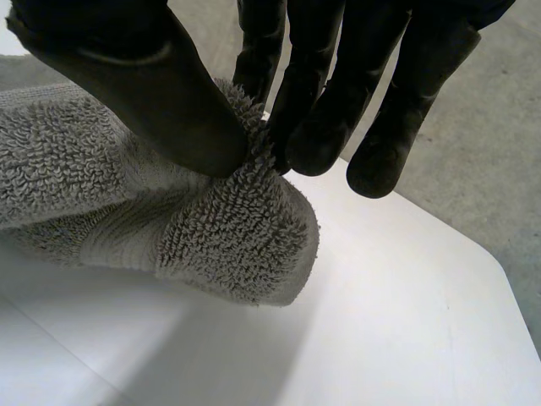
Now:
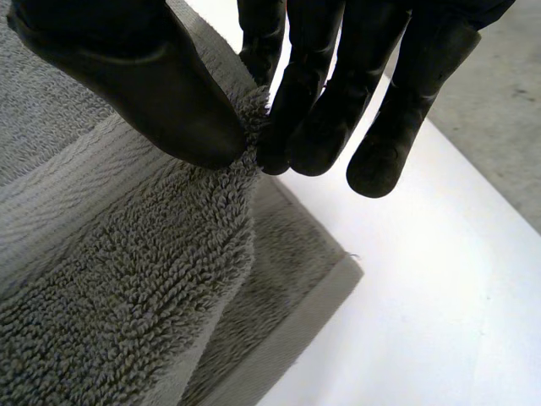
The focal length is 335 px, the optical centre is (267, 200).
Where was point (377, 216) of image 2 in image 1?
[345, 267]
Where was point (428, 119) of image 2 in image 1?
hidden
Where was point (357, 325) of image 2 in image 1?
[357, 361]
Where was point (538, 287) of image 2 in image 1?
[484, 285]
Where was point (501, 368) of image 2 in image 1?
[475, 362]
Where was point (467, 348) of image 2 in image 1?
[444, 354]
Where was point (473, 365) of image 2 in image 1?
[453, 367]
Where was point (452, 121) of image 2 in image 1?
hidden
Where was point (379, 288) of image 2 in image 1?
[364, 326]
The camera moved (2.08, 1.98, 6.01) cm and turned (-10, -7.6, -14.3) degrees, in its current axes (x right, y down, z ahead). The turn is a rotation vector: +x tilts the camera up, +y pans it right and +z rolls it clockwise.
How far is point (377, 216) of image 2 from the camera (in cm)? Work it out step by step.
In image 1: (345, 267)
Lens distortion: small
Without the rotation = (345, 267) rotated by (10, 7.6, 14.3) degrees = (378, 232)
Parallax in y = 232 - 216 = 16 px
Pixels from centre = 232 - 200 = 32 px
Depth = (focal length * move down - pixels from centre * move ahead) / parallax = (335 * 1.98 - 32 * 6.01) / 16 = (663.3 - 192.32) / 16 = 470.98 / 16 = 29.4 cm
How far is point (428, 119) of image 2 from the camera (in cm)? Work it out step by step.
In image 1: hidden, so can't triangulate
Estimated depth: about 52.8 cm
